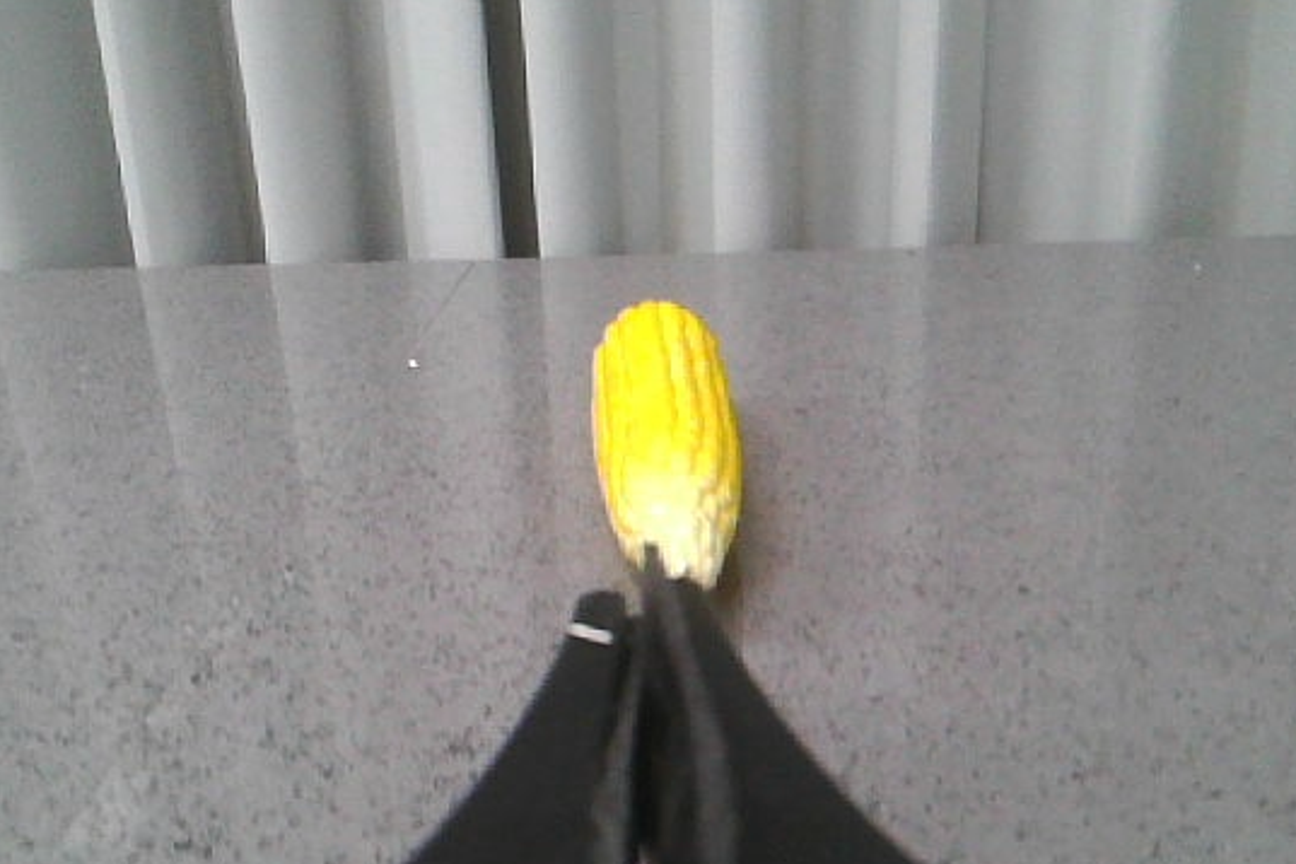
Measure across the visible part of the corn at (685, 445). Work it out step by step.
Real size: about 4.7 cm
Edges: (594, 445), (742, 445)
Size in pixels = 742 - 594 = 148 px
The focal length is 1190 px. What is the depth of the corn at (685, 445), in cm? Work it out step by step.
Depth = focal length * real size / size in pixels = 1190 * 4.7 / 148 = 37.8 cm
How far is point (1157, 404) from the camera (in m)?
0.48
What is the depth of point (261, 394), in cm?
53.7
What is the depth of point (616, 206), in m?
0.75
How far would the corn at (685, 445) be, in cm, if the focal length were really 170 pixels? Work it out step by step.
Depth = focal length * real size / size in pixels = 170 * 4.7 / 148 = 5.4 cm
